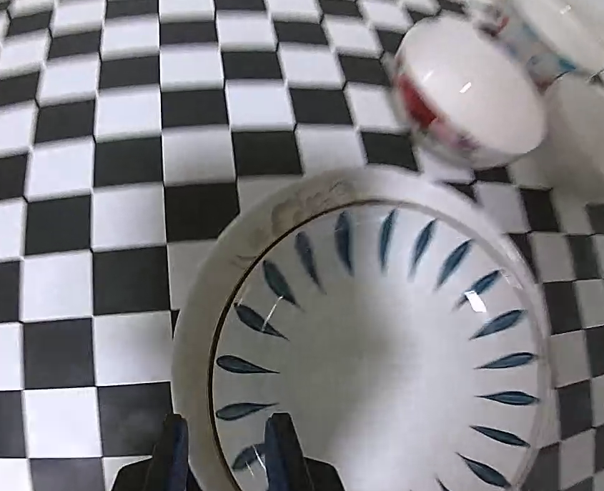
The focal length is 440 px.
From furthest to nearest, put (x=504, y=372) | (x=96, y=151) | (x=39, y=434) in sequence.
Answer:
1. (x=96, y=151)
2. (x=504, y=372)
3. (x=39, y=434)

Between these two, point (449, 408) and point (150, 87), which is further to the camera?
point (150, 87)

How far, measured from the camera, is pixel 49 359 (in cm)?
19.7

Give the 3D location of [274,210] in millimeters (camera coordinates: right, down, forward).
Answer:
(-13, -17, 208)

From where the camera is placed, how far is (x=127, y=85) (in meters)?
0.267

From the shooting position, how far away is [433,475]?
198mm

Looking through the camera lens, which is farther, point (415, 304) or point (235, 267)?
point (415, 304)

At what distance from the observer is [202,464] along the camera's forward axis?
16.2 cm

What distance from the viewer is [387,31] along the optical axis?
1.119ft

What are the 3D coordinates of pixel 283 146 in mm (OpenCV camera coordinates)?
(-10, -63, 273)

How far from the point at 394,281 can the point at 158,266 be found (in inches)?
5.01

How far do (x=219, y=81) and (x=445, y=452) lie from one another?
0.267 meters

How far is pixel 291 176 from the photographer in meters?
0.267

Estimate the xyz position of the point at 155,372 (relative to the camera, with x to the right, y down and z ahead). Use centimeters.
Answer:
(-7.5, 6.5, 20.9)

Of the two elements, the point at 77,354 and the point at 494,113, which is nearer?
the point at 77,354

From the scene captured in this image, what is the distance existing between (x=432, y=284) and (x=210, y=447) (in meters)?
0.142

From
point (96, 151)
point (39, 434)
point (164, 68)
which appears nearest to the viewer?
point (39, 434)

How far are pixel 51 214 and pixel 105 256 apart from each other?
0.147 feet

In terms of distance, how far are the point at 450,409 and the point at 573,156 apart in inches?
8.25

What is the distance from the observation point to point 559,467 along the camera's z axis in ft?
0.804

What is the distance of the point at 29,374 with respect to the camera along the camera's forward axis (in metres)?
0.191

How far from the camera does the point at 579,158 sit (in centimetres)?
27.5

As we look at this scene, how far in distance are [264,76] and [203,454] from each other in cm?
24.3
